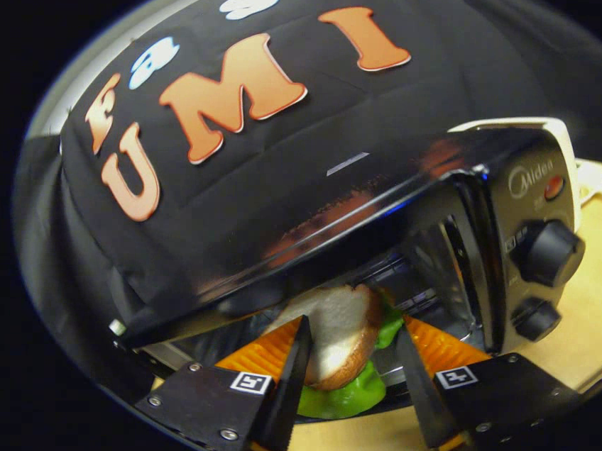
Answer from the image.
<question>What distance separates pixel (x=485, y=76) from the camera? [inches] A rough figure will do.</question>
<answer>13</answer>
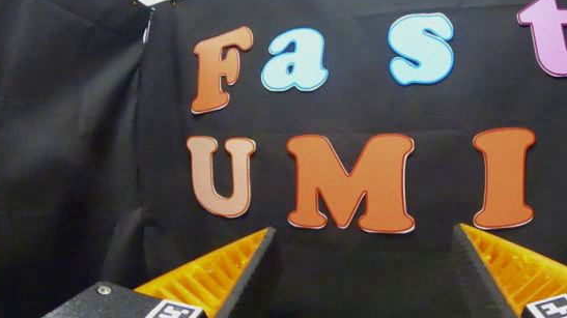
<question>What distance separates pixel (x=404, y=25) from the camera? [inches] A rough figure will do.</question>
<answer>32</answer>
